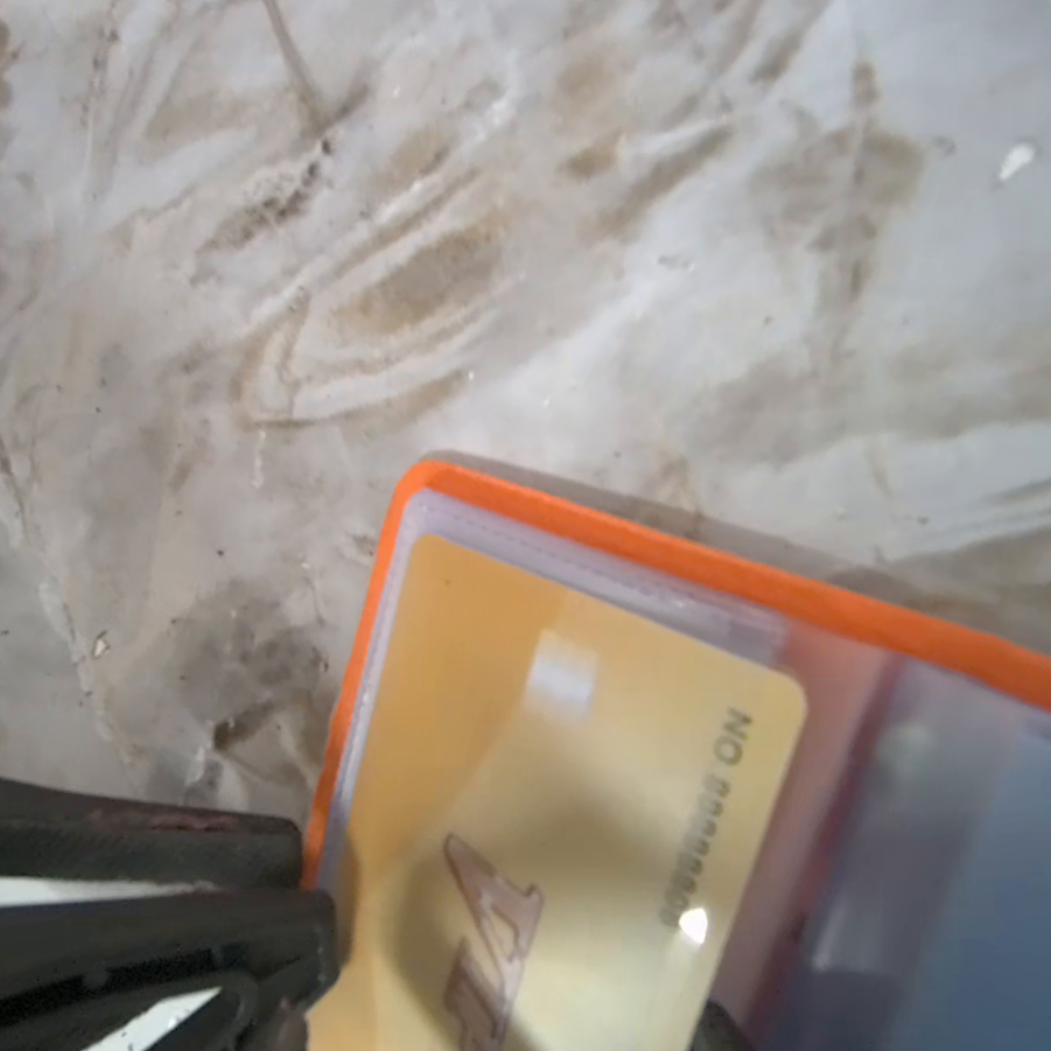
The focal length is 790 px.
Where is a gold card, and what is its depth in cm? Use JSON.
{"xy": [575, 756], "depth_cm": 9.6}
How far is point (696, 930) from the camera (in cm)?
9.0
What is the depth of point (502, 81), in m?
0.108
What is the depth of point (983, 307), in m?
0.086
